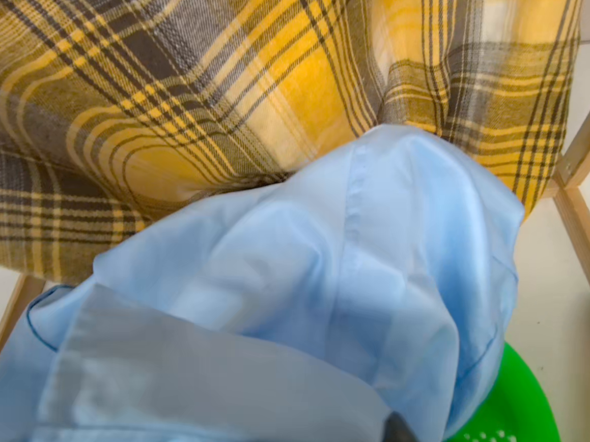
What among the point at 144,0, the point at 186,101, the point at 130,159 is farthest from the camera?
the point at 130,159

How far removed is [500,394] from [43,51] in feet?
0.934

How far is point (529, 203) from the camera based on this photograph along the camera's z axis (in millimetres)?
280

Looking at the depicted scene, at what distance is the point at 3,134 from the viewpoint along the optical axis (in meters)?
0.159

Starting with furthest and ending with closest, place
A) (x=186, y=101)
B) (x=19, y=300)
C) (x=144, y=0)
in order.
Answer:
1. (x=19, y=300)
2. (x=186, y=101)
3. (x=144, y=0)

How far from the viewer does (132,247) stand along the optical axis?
186 millimetres

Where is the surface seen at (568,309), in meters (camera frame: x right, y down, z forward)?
(0.236, 0.071, 0.280)

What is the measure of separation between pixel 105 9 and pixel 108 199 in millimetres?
83

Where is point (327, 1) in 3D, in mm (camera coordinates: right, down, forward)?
(19, -114, 196)

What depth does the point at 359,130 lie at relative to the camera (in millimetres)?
277

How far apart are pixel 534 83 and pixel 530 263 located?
0.152 m

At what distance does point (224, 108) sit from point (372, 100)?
13.9 centimetres

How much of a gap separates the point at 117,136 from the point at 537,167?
1.010 feet

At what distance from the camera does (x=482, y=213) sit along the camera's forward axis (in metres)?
0.149

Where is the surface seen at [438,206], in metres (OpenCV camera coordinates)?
(0.068, -0.006, 0.158)

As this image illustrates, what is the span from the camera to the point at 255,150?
22.4cm

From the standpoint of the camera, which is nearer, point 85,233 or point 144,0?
point 144,0

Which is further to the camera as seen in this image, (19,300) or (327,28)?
(19,300)

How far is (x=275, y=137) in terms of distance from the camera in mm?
225

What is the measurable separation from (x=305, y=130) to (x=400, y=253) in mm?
121

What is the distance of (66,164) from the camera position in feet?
0.599

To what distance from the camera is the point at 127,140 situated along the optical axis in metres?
0.214

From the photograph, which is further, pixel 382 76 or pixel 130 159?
pixel 382 76
